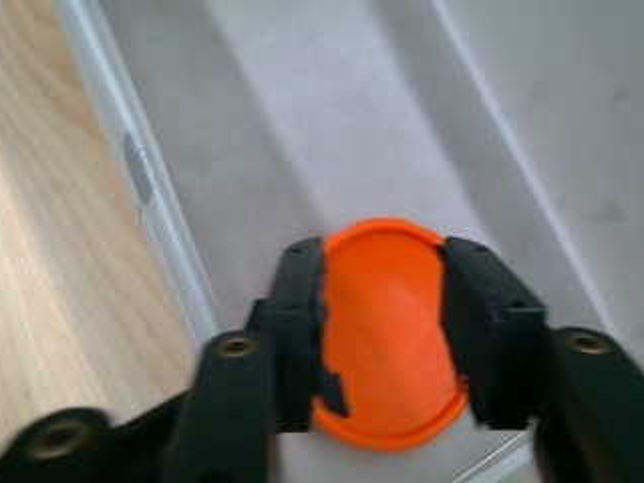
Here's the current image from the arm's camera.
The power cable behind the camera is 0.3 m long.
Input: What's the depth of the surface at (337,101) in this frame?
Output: Roughly 34.3 cm
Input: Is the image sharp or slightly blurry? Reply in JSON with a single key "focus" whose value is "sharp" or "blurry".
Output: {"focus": "blurry"}
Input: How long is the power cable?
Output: The power cable is 0.3 m long.
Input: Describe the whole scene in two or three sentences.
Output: A black two-fingered gripper is closed around a round orange object. Beneath it is a grey, metallic-looking tray or box with raised edges. A light wooden surface is visible on the left.
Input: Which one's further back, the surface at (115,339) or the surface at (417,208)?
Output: The surface at (417,208)
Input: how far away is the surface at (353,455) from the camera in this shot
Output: Roughly 28.7 cm
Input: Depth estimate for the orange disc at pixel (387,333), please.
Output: Roughly 30.0 cm
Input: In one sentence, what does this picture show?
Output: It shows a black gripper holding a round orange object over a grey tray-like container on a light wooden surface.
